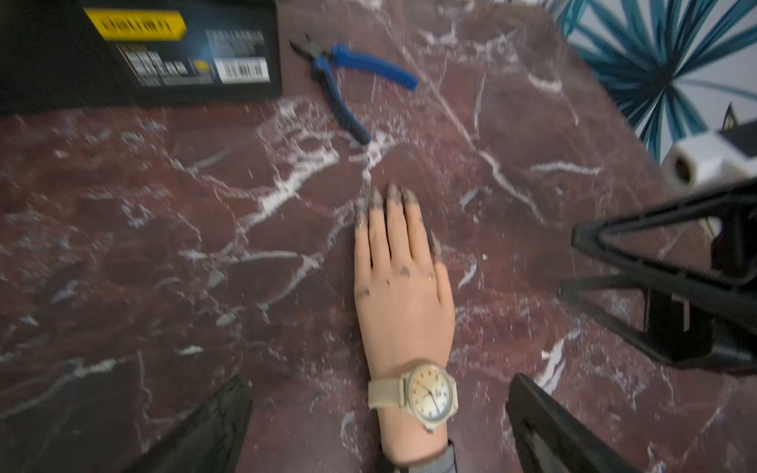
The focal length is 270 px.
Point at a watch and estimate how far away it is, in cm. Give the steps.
Pixel: (426, 399)
Edges: (382, 378), (457, 409)
Apparent size = √((457 - 382)² + (409 - 378)²) = 81 px
Actual size ≈ 5.0 cm
Depth = focal length · actual size / apparent size = 270 · 5.0 / 81 = 16.7 cm
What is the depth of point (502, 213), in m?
0.305
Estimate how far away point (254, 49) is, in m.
0.227
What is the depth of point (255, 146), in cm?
26.1
